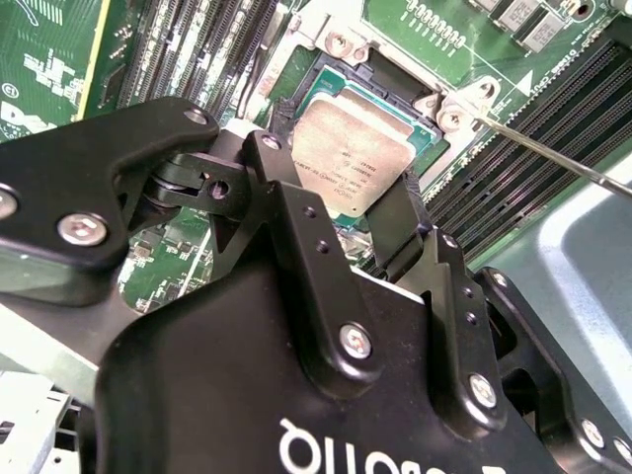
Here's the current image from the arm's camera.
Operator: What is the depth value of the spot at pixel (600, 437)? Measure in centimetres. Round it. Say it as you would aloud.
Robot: eight centimetres
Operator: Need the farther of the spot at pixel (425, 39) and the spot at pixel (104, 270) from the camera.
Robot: the spot at pixel (425, 39)
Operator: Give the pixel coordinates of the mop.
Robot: mop not visible
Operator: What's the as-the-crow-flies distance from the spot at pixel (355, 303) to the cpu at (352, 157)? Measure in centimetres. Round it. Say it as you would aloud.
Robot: eight centimetres
